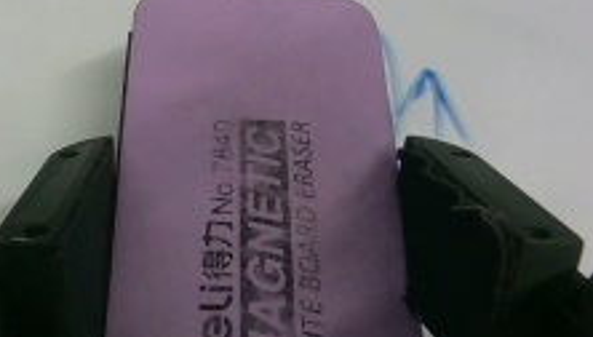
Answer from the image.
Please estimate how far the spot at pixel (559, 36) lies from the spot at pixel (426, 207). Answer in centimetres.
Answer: Roughly 10.8cm in a straight line.
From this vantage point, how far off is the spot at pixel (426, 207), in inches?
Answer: Depth: 3.4in.
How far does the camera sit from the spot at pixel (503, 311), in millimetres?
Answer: Somewhere near 73mm.
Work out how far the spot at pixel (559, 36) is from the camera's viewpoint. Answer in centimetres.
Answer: It's 17.2cm away.
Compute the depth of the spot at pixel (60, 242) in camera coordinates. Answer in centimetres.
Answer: Estimated at 6.5cm.
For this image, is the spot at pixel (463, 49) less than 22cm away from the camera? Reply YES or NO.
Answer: YES
